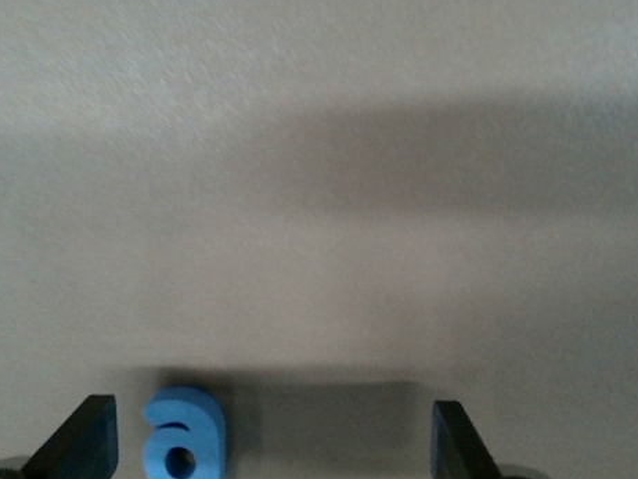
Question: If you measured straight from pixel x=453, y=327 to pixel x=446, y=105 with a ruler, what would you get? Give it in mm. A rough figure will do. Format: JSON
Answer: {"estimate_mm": 61}

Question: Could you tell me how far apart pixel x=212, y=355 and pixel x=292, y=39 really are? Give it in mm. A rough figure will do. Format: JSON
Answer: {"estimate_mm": 92}

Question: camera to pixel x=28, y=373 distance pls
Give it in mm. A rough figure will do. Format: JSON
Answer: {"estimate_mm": 165}

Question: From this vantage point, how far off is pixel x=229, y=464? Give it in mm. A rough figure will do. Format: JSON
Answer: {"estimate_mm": 168}

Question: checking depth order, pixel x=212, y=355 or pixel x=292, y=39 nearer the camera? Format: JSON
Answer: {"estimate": "pixel x=292, y=39"}

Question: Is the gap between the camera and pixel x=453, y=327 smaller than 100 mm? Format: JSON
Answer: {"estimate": false}

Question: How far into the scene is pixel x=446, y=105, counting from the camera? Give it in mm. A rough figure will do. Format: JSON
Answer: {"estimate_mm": 138}

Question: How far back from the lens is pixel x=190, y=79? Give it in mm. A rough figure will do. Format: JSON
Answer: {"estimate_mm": 141}

